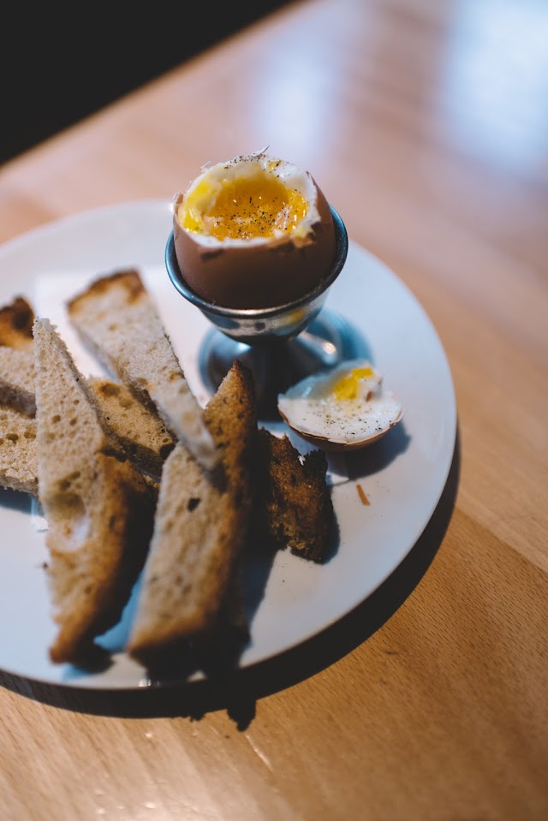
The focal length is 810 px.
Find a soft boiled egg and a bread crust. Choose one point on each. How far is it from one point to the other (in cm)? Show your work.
Soft boiled egg: pixel (253, 232), depth ≈ 23.0 cm
Bread crust: pixel (294, 498), depth ≈ 21.7 cm
Difference in the image plane ≈ 7.5 cm
Depth difference = 23.0 − 21.7 = 1.3 cm
Straight-line distance = √(difference in the image plane² + depth difference²) = √(7.5² + 1.3²) = 7.6 cm
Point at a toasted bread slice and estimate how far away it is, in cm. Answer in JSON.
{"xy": [85, 503], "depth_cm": 21.3}
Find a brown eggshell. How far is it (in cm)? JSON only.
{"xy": [257, 265], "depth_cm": 21.9}
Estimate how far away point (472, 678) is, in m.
0.208
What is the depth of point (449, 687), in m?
0.207
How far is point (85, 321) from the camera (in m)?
0.271
